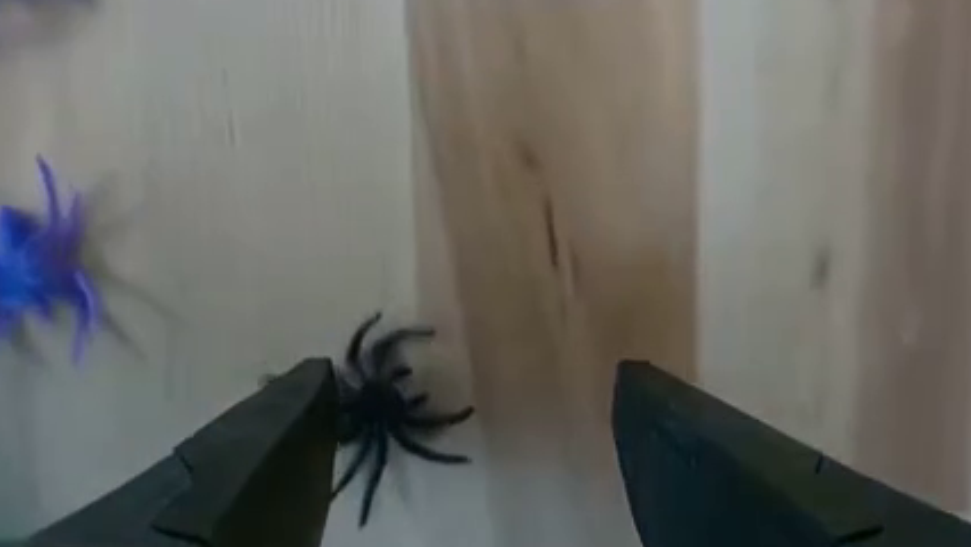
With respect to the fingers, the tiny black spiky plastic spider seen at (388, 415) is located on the left.
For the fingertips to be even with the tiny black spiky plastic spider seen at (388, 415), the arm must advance 7 millimeters.
